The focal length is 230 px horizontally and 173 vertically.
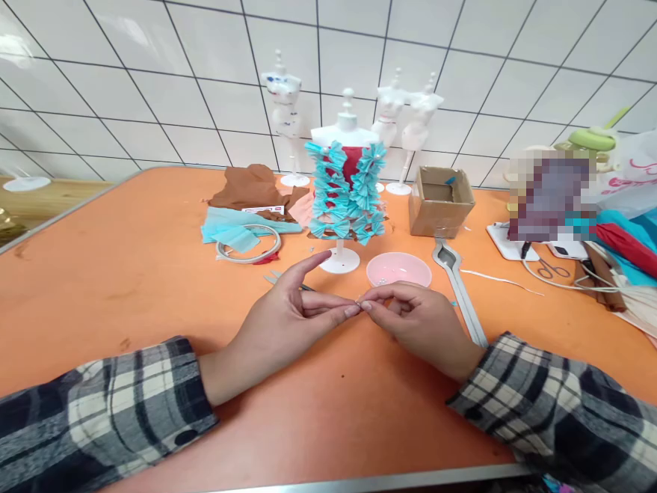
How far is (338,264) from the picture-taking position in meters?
0.354

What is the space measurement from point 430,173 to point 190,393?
1.597ft

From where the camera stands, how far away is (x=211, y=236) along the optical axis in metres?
0.395

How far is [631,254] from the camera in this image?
10.64 inches

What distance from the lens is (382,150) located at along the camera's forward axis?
7.69 inches

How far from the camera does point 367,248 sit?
1.272ft

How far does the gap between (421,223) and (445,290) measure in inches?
5.80

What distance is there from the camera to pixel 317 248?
388 mm

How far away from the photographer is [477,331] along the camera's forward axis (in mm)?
264

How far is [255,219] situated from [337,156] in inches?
10.06

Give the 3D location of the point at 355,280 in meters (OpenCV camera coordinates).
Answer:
(0.040, 0.066, 0.340)

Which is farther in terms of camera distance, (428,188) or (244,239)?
(428,188)

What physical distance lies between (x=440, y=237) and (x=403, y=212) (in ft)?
0.343

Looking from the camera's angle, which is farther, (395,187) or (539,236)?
(395,187)

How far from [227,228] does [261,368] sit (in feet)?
0.908

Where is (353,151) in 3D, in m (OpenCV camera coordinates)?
(0.020, -0.100, 0.184)

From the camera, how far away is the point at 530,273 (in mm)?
320

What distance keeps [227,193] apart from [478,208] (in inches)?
19.91

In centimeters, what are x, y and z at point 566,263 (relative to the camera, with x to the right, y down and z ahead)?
(42.0, 4.2, 33.6)

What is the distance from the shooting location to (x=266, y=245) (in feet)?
1.307
